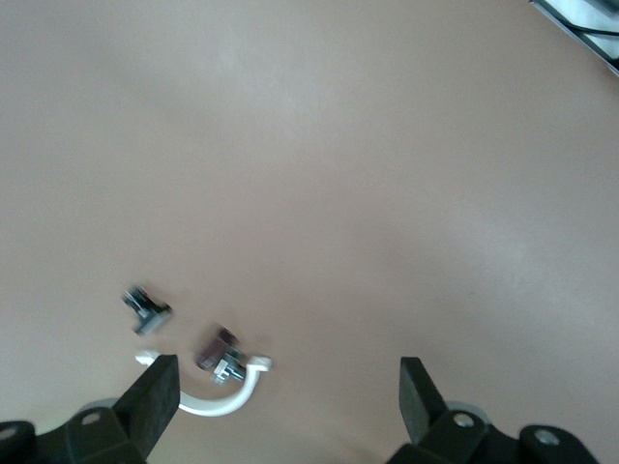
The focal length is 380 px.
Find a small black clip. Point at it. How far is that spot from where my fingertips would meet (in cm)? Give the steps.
Where the fingertips would meet: at (289, 377), depth ≈ 16.4 cm
Small black clip: at (153, 314), depth ≈ 54.2 cm
Forward = object depth − fingertip depth = 54.2 − 16.4 = 37.8 cm
Right of the fingertips ≈ -22.1 cm
Down from the fingertips ≈ 5.2 cm
Total distance = √(forward² + right² + down²) = √(37.8² + (-22.1)² + 5.2²) = 44.1 cm
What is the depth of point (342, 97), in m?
0.477
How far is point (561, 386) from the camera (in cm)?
53.1
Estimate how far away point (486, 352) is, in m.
0.530
